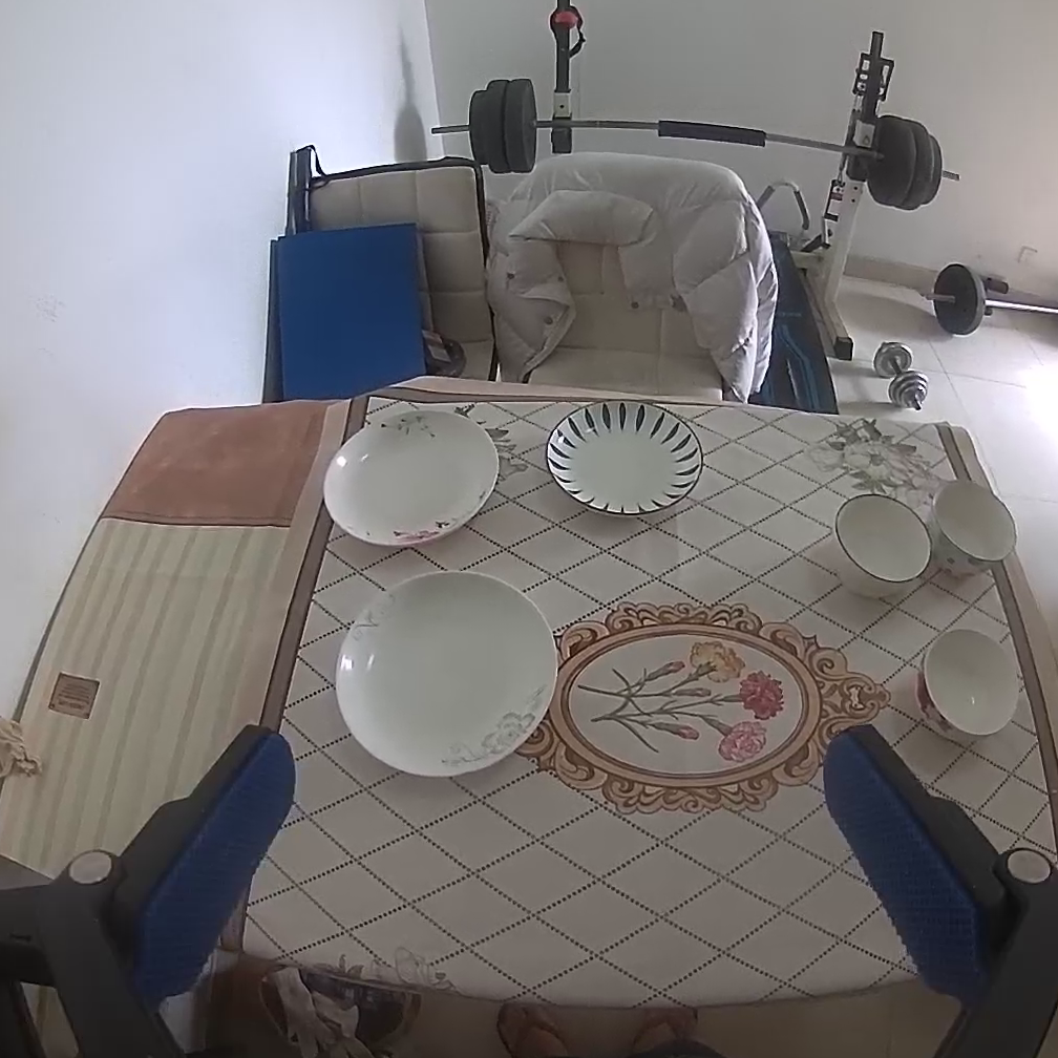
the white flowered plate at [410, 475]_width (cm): 20.6
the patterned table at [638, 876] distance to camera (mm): 477
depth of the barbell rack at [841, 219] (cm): 186.4
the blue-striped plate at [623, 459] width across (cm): 18.4
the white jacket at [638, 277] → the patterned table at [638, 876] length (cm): 106.4
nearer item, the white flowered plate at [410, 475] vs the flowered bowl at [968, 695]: flowered bowl
